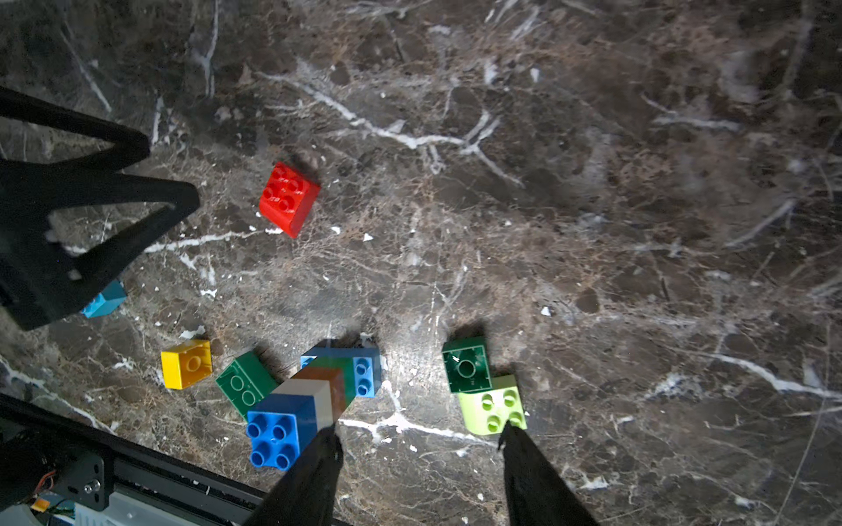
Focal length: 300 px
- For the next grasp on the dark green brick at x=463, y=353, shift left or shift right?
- Right.
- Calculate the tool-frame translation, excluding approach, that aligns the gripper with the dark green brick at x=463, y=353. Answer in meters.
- The alignment correction needed for the dark green brick at x=463, y=353 in the gripper frame is 0.033 meters right and 0.063 meters down.
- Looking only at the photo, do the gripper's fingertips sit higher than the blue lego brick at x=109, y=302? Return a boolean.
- False.
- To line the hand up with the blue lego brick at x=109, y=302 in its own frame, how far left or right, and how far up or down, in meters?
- Aligning the claw with the blue lego brick at x=109, y=302 in the gripper frame takes 0.303 meters left and 0.067 meters down.
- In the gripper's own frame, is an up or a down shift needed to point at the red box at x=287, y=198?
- For pointing at the red box at x=287, y=198, the required vertical shift in the gripper frame is up.
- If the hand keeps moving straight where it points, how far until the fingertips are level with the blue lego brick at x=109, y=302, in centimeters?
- About 18.0 centimeters.
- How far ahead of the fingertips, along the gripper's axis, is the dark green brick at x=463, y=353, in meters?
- I'd say 0.110 meters.
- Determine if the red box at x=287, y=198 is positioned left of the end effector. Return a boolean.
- True
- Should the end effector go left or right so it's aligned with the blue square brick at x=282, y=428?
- That's left.
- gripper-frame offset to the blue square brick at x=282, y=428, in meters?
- You'd move 0.075 meters left, 0.057 meters down and 0.046 meters forward.
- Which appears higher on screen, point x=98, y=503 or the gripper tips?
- The gripper tips are higher in the shot.
